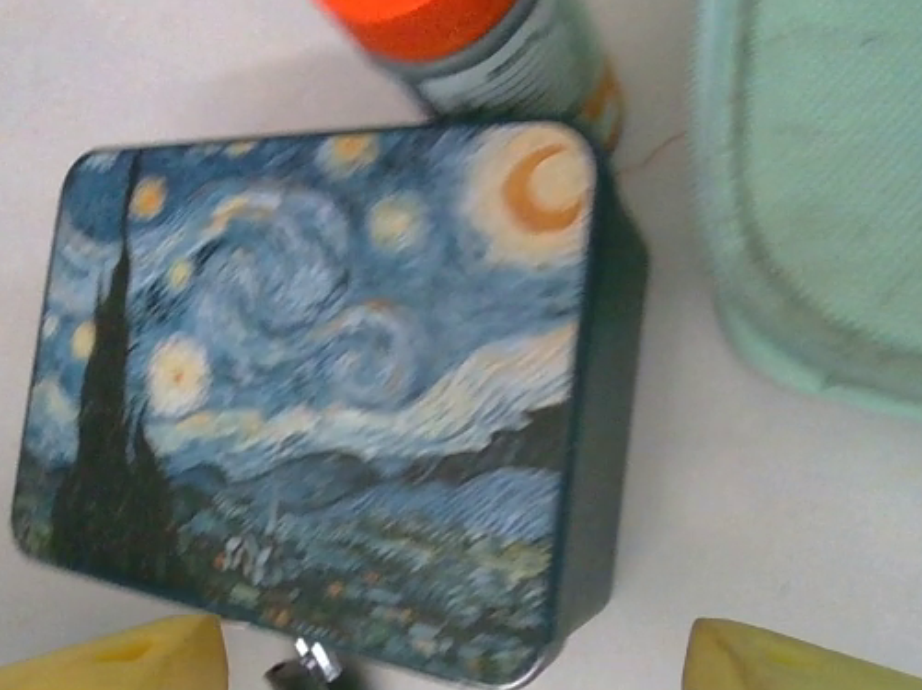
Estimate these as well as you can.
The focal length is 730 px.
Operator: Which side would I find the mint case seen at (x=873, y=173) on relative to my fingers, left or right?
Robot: right
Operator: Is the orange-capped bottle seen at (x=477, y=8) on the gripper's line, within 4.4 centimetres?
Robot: no
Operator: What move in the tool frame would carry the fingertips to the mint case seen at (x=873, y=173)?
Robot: right 2.7 inches, up 2.0 inches, forward 2.2 inches
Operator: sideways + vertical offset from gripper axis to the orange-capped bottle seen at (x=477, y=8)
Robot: right 0.2 inches, up 3.0 inches
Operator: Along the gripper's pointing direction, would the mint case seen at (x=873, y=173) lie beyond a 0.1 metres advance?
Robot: no
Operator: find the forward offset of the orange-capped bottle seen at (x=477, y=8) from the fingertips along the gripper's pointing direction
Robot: 3.7 inches
